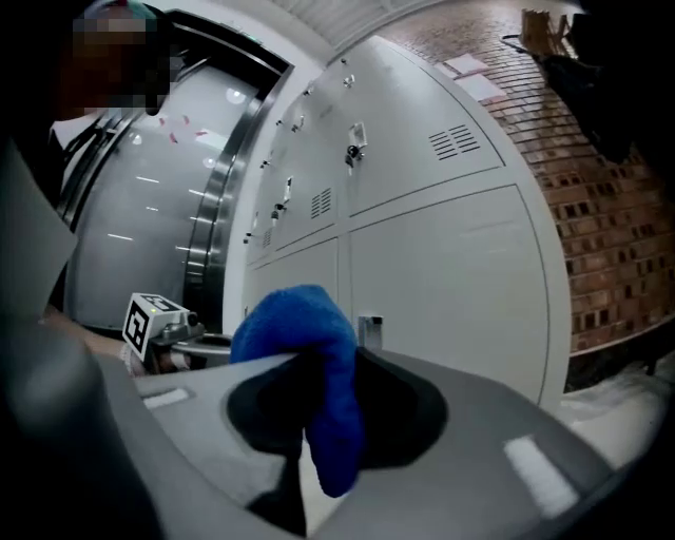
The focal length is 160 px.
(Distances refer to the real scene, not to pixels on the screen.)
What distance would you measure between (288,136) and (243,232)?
542 millimetres

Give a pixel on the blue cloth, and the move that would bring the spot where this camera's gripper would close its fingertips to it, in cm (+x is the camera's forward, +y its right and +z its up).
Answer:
(301, 338), offset (-2.2, -1.4, 1.3)

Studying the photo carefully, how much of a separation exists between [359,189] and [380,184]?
0.150ft

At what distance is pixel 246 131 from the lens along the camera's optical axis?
0.773 m

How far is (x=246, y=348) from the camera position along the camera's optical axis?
0.081 meters

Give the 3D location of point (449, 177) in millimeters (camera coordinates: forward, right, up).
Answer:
(176, 154, 125)

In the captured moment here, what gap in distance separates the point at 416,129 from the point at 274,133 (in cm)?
114.2

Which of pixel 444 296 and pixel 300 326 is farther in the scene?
pixel 444 296

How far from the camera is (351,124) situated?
1.101ft

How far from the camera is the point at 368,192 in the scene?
0.269 meters

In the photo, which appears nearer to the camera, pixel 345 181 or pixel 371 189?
pixel 371 189

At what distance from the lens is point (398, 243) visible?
0.220m

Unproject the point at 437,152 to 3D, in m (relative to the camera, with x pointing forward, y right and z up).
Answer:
(0.190, 0.152, 0.179)

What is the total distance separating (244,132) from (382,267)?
1249 mm

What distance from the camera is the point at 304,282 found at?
0.352 metres

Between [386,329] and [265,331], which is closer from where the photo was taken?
[265,331]

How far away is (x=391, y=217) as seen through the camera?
0.232 m

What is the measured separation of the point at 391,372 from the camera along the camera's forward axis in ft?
0.221
